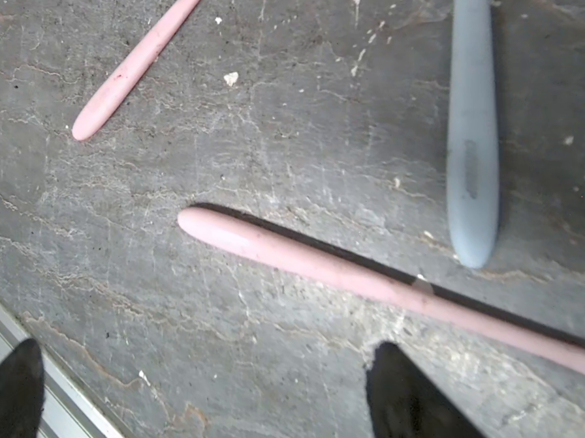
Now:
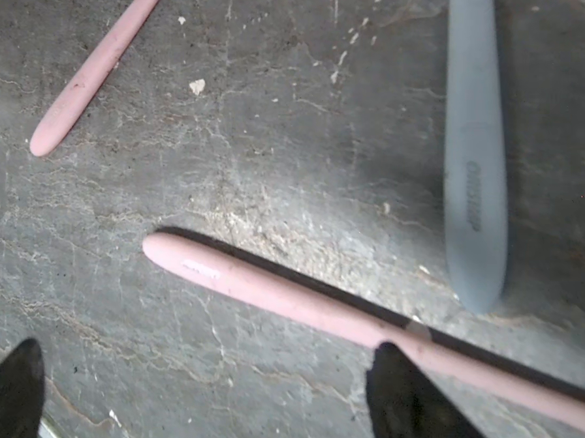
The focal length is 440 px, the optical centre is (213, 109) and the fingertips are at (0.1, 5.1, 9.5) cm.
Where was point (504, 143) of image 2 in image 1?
[497, 126]
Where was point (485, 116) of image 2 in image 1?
[482, 103]
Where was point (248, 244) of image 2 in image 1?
[273, 216]
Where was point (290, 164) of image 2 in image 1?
[313, 146]
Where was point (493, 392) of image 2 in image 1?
[485, 334]
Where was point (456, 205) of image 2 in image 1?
[456, 178]
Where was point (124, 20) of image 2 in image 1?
[166, 19]
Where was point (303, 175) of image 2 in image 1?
[325, 155]
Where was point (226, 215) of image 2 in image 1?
[255, 191]
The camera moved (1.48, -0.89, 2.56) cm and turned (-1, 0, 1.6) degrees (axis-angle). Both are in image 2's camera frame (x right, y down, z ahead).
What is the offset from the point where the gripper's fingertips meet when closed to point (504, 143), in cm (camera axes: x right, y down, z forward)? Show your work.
Same point in image 1: (497, 126)
Lens distortion: small
Without the rotation = (497, 126) rotated by (1, 0, -1.6) degrees = (497, 110)
Disparity in y = 110 - 143 = -33 px
Pixels from centre = 110 - 109 = 1 px
Depth = (focal length * move down - pixels from centre * move ahead) / disparity = (440 * (-0.89) - 1 * 2.56) / (-33) = (-391.6 - 2.56) / (-33) = -394.16 / (-33) = 11.9 cm
Right of the camera = (x - centre x) * depth / focal length = (504 - 213) * 11.9 / 440 = 7.9 cm
Down from the camera = (y - centre y) * depth / focal length = (143 - 109) * 11.9 / 440 = 0.9 cm
From the fingertips = (right, down, depth) - fingertips = (7.9, 0.9, 11.9) - (0.1, 5.1, 9.5) = (7.8, -4.2, 2.4) cm
Between the fingers? no
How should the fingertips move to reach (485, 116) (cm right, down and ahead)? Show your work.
Same point in image 1: (482, 103)
Lens distortion: small
Without the rotation = (482, 103) rotated by (1, 0, -1.6) degrees = (482, 88)
Disparity in y = 88 - 116 = -28 px
Pixels from centre = 88 - 109 = -21 px
Depth = (focal length * move down - pixels from centre * move ahead) / disparity = (440 * (-0.89) - (-21) * 2.56) / (-28) = (-391.6 - (-53.76)) / (-28) = -337.84 / (-28) = 12.1 cm
Right of the camera = (x - centre x) * depth / focal length = (485 - 213) * 12.1 / 440 = 7.5 cm
Down from the camera = (y - centre y) * depth / focal length = (116 - 109) * 12.1 / 440 = 0.2 cm
From the fingertips = (right, down, depth) - fingertips = (7.5, 0.2, 12.1) - (0.1, 5.1, 9.5) = (7.4, -4.9, 2.6) cm
Between the fingers? no
